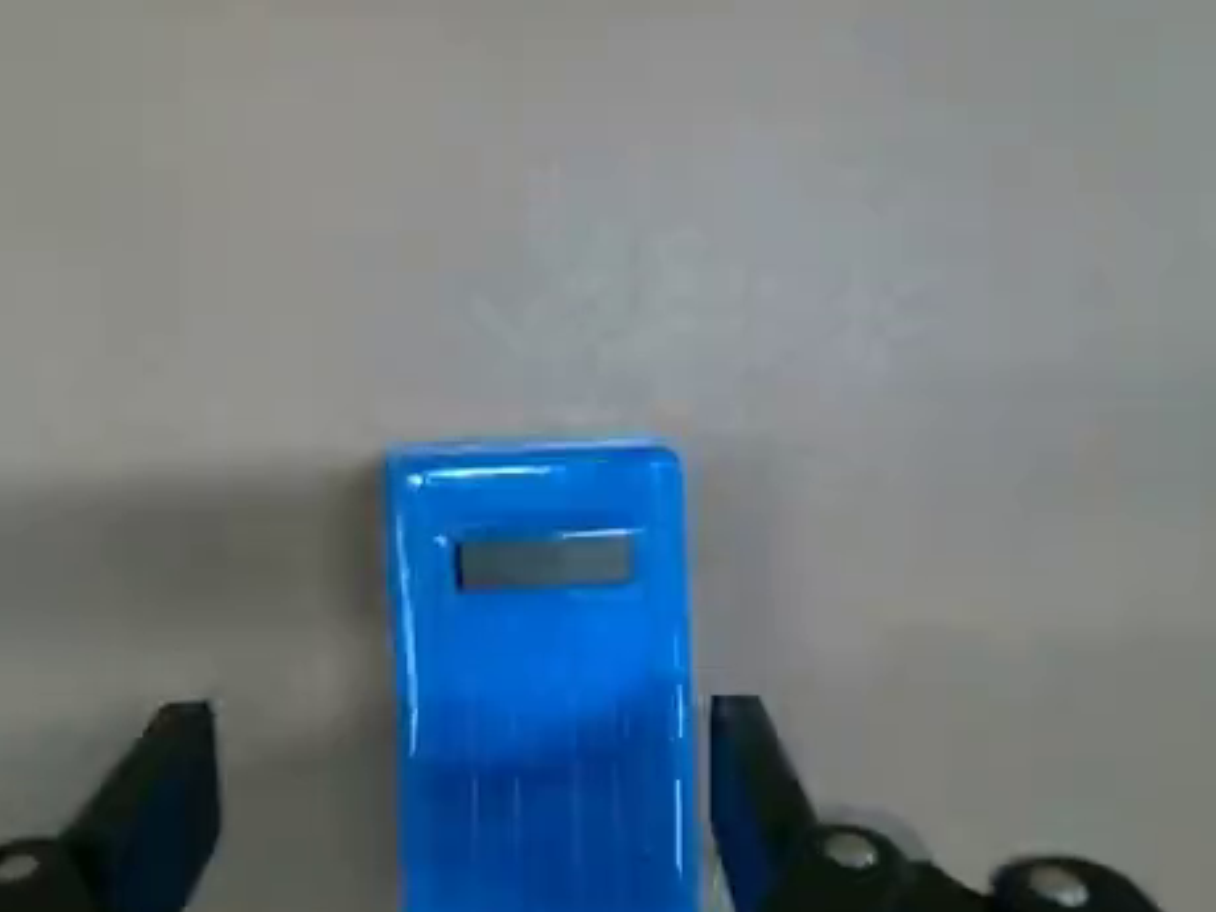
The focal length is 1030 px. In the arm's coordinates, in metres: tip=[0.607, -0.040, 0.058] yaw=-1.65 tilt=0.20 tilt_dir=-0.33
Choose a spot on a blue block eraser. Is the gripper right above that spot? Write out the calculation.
Blue block eraser: at (537, 553)
Spot straight below the gripper: (471, 695)
Offset right in the image ≈ 0.011 m
Offset up in the image ≈ 0.024 m
Image right, in the arm's axes = (cos(yaw), sin(yaw)) = (cos(-1.65), sin(-1.65)) = (-0.079, -0.997)
Image up, in the arm's axes = (-sin(yaw), cos(yaw)) = (0.997, -0.079)
Move = offset right · image right + offset up · image up = 0.011 · (-0.079, -0.997) + 0.024 · (0.997, -0.079) = (0.023, -0.013) m
Goal = tip + move = (0.607, -0.040) + (0.023, -0.013) = (0.630, -0.053) m
Distance to move = √(0.023² + (-0.013)²) = 0.026 m
Lined up (within 0.02 m)? 0.026 ≥ 0.02, so no
